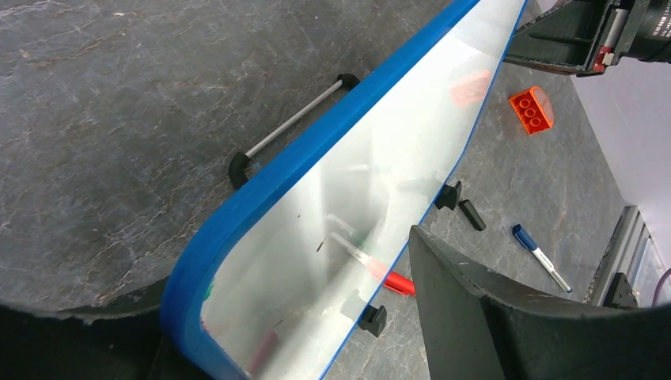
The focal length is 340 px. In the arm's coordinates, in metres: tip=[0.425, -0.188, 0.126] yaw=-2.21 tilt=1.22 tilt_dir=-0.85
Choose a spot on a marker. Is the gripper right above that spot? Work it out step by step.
Marker: at (521, 233)
Going straight down, the gripper lands at: (336, 233)
Offset right in the image ≈ 0.334 m
Offset up in the image ≈ 0.043 m
Image right, in the arm's axes = (cos(yaw), sin(yaw)) = (cos(-2.21), sin(-2.21)) = (-0.597, -0.803)
Image up, in the arm's axes = (-sin(yaw), cos(yaw)) = (0.803, -0.597)
Move = offset right * image right + offset up * image up = 0.334 * (-0.597, -0.803) + 0.043 * (0.803, -0.597) = (-0.165, -0.294) m
New position = tip + move = (0.425, -0.188) + (-0.165, -0.294) = (0.260, -0.482) m
Length of the move = sqrt((-0.165)^2 + (-0.294)^2) = 0.337 m
Lined up (within 0.02 m)? 0.337 >= 0.02, so no
